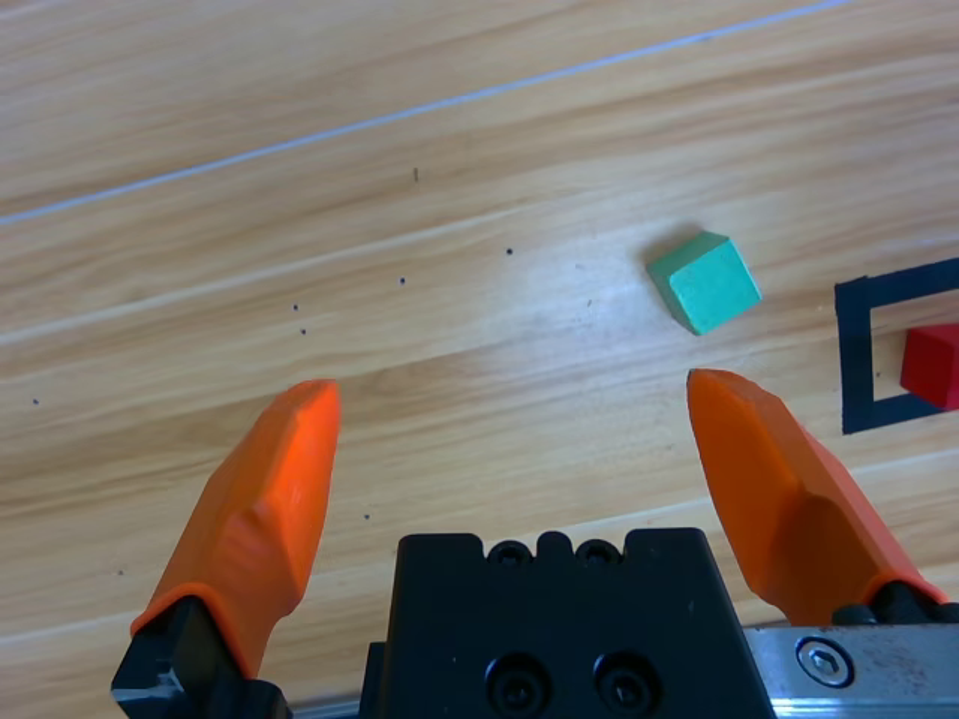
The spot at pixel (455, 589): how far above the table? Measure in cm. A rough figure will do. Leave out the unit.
30
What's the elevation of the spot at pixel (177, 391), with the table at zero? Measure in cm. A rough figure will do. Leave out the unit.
0
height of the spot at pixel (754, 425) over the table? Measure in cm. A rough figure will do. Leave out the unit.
25
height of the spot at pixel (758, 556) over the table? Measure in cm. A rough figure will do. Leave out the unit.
26
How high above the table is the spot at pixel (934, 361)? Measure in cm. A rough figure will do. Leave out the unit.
3
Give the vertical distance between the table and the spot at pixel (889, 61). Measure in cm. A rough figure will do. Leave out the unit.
0
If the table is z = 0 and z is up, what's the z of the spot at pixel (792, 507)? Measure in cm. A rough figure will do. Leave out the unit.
27
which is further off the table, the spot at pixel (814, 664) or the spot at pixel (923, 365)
spot at pixel (814, 664)
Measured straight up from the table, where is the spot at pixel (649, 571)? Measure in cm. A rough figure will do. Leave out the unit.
29
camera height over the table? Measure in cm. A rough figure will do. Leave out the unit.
36
